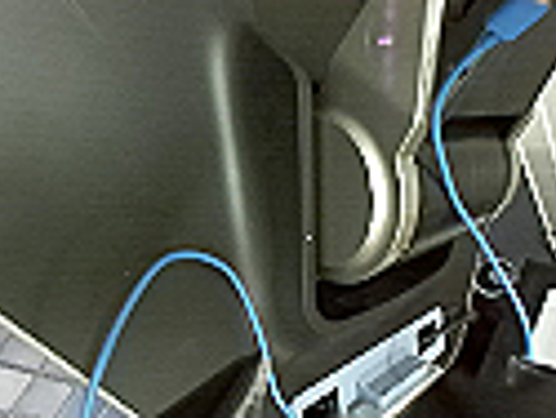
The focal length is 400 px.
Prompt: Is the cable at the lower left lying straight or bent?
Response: It is bent into an arch.

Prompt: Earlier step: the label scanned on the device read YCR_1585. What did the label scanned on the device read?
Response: YCR_1585

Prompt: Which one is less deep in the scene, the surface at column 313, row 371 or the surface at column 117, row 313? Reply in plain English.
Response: The surface at column 117, row 313, by the look of it.

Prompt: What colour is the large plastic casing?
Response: Dark grey or black

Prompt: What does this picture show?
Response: It shows a close view of the back of a dark plastic casing with a panel of connector ports, with blue cabling around it and part of a keyboard at the lower left.

